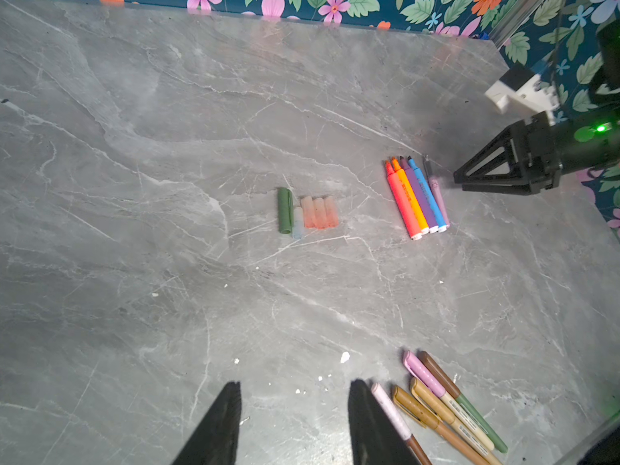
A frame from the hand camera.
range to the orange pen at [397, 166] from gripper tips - 0.392 m
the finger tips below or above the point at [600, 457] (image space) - above
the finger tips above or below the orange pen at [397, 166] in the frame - below
